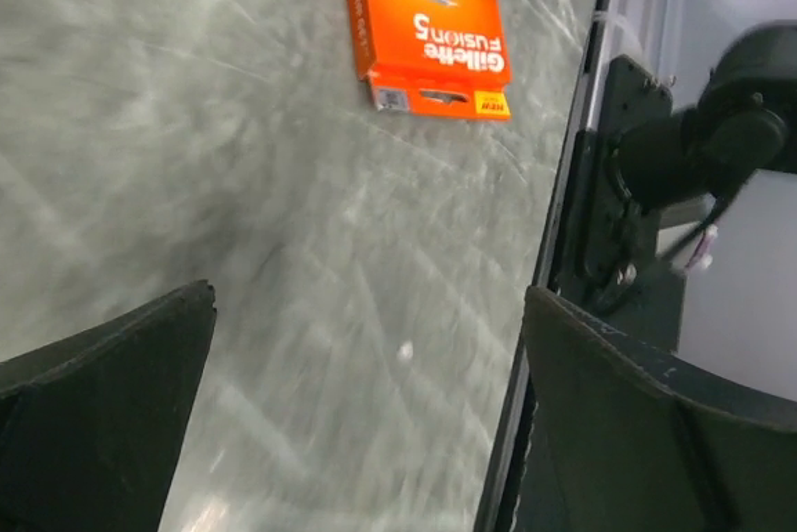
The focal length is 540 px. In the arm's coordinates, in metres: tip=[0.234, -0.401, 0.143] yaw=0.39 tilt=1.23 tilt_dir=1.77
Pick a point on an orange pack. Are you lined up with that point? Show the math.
Orange pack: at (426, 22)
Where the gripper would land if lowered vertically: (251, 338)
Offset right in the picture: about 0.080 m
Offset up in the picture: about 0.189 m
Picture right, in the arm's axes = (cos(yaw), sin(yaw)) = (cos(0.39), sin(0.39)) = (0.925, 0.380)
Picture up, in the arm's axes = (-sin(yaw), cos(yaw)) = (-0.380, 0.925)
Move = offset right * picture right + offset up * picture up = 0.080 * (0.925, 0.380) + 0.189 * (-0.380, 0.925) = (0.002, 0.205) m
New position = tip + move = (0.234, -0.401) + (0.002, 0.205) = (0.236, -0.196) m
Distance to move = sqrt(0.002^2 + 0.205^2) = 0.205 m
Lined up (within 0.02 m)? 0.205 >= 0.02, so no
